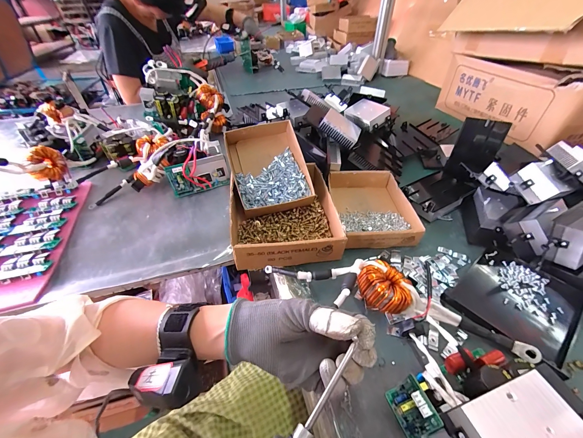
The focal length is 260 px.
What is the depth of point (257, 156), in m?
0.464
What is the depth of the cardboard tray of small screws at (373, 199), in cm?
48.2
